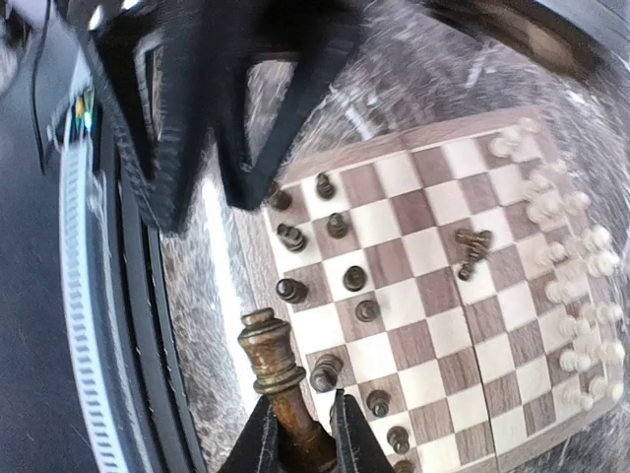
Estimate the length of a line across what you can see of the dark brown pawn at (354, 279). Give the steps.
Real size ~ 1.7 cm
Edges: (354, 266), (354, 291)
Apparent size = 291 - 266 = 25 px
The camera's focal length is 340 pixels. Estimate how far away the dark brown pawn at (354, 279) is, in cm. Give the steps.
Depth = focal length * real size / apparent size = 340 * 1.7 / 25 = 23.1 cm
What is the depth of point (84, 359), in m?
0.267
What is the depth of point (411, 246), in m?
0.236
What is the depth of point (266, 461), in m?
0.062
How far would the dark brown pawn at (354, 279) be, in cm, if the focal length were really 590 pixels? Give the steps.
Depth = focal length * real size / apparent size = 590 * 1.7 / 25 = 40.1 cm
